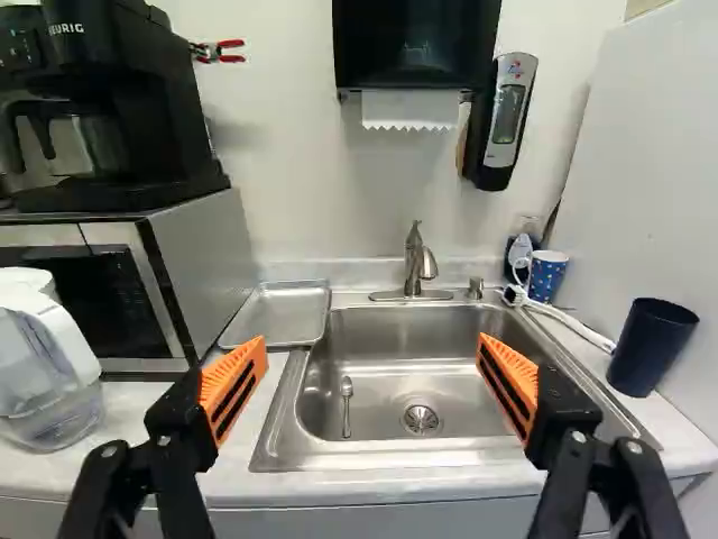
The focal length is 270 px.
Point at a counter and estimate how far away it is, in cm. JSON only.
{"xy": [337, 486], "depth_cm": 36.7}
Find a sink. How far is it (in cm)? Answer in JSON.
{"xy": [387, 457], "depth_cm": 39.8}
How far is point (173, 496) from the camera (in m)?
0.085
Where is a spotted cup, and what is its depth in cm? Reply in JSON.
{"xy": [546, 275], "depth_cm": 73.0}
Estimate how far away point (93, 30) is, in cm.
33.3
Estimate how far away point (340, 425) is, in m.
0.673
